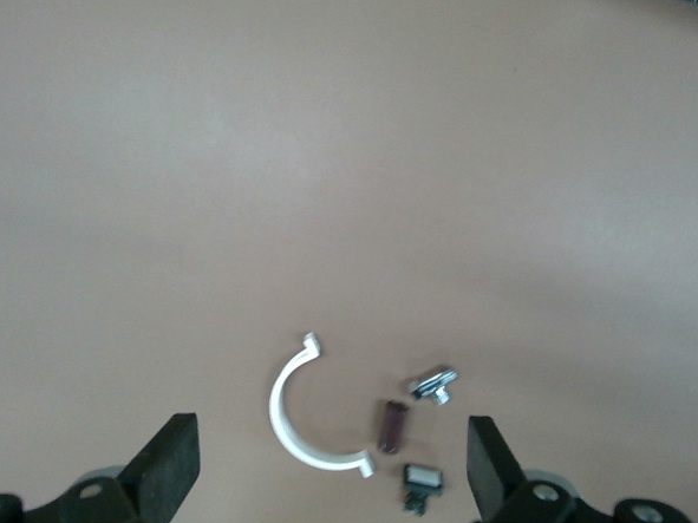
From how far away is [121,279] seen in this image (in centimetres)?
60.2

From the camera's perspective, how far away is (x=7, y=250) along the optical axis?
610 millimetres

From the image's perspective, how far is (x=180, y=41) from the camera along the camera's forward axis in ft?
1.837

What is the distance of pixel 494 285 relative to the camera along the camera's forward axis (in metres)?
0.563

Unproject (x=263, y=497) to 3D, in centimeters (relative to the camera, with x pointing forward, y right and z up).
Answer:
(62.2, -11.6, -32.4)

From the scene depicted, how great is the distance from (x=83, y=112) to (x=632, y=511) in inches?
26.31

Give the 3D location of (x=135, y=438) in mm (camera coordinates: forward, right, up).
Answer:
(627, -293, -243)

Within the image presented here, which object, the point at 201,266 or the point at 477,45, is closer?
the point at 477,45

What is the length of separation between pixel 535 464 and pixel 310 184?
0.465 meters

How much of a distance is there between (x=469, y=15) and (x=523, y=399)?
0.473 metres

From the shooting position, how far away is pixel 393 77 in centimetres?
54.4

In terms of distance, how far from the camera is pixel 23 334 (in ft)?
2.040

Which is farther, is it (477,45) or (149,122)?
(149,122)

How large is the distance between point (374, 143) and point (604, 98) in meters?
0.273

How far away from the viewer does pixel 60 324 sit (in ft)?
2.020

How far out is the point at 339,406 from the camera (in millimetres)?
598

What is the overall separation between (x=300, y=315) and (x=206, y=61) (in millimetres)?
332

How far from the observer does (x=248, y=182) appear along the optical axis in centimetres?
57.3

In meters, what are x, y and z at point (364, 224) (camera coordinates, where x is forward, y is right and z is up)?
(0.568, 0.019, 0.045)

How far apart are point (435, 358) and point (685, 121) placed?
16.08 inches
